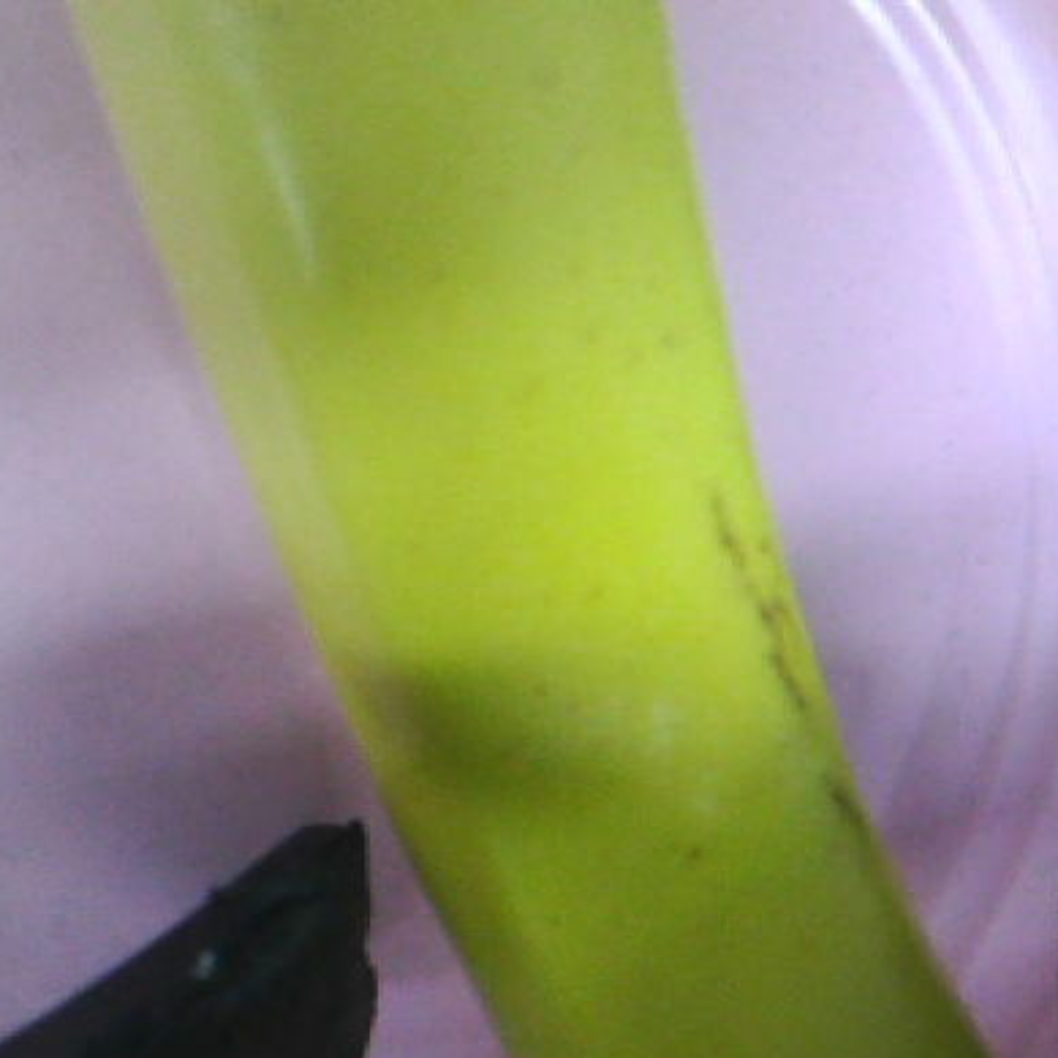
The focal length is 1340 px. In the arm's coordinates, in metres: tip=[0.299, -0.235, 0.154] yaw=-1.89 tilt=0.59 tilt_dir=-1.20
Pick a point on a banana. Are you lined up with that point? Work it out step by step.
Banana: at (425, 205)
Going straight down, the gripper lands at: (715, 978)
Error right in the image ≈ -0.032 m
Error up in the image ≈ 0.058 m
Image right, in the arm's axes = (cos(yaw), sin(yaw)) = (cos(-1.89), sin(-1.89)) = (-0.314, -0.949)
Image up, in the arm's axes = (-sin(yaw), cos(yaw)) = (0.949, -0.314)
Move = error right × image right + error up × image up = -0.032 × (-0.314, -0.949) + 0.058 × (0.949, -0.314) = (0.065, 0.012) m
Target = tip + move = (0.299, -0.235) + (0.065, 0.012) = (0.364, -0.223) m
Length of the move = √(0.065² + 0.012²) = 0.066 m
Lined up (within 0.02 m)? 0.066 ≥ 0.02, so no
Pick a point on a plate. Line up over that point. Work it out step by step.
Plate: at (994, 229)
Going straight down, the gripper lands at: (715, 978)
Error right in the image ≈ 0.046 m
Error up in the image ≈ 0.077 m
Image right, in the arm's axes = (cos(yaw), sin(yaw)) = (cos(-1.89), sin(-1.89)) = (-0.314, -0.949)
Image up, in the arm's axes = (-sin(yaw), cos(yaw)) = (0.949, -0.314)
Move = error right × image right + error up × image up = 0.046 × (-0.314, -0.949) + 0.077 × (0.949, -0.314) = (0.059, -0.068) m
Target = tip + move = (0.299, -0.235) + (0.059, -0.068) = (0.358, -0.303) m
Length of the move = √(0.059² + (-0.068)²) = 0.090 m
Lined up already (within 0.02 m)? 0.090 ≥ 0.02, so no
